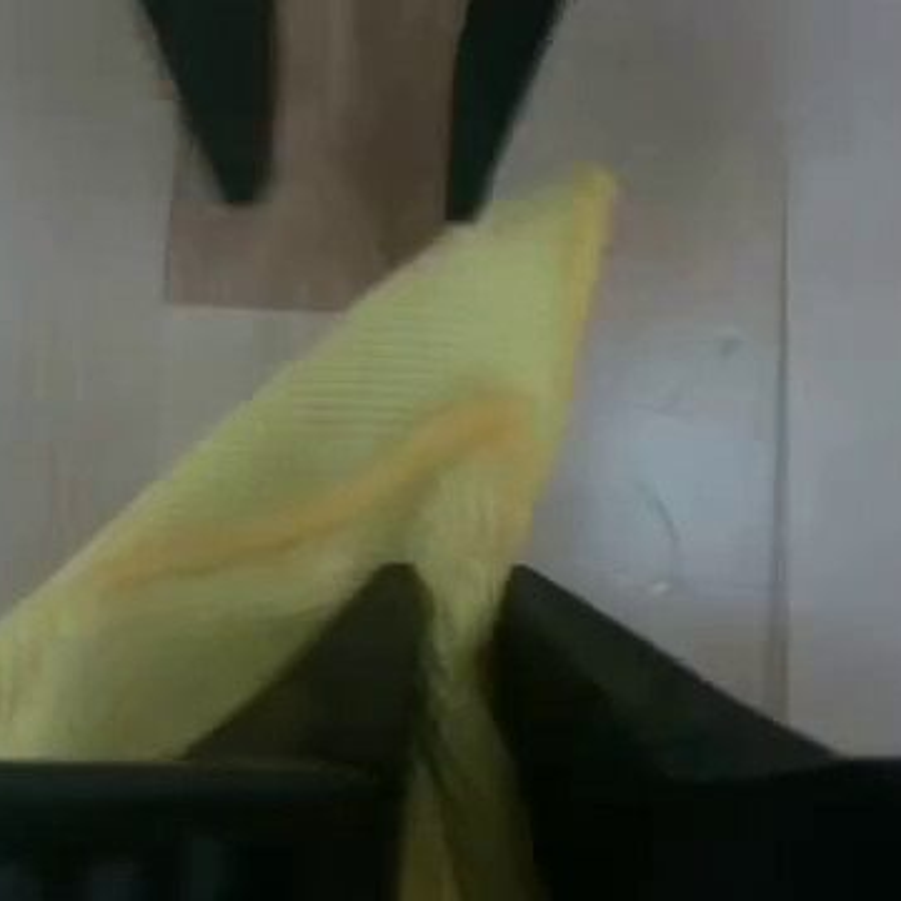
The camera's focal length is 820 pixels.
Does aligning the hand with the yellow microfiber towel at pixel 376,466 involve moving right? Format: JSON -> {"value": false}
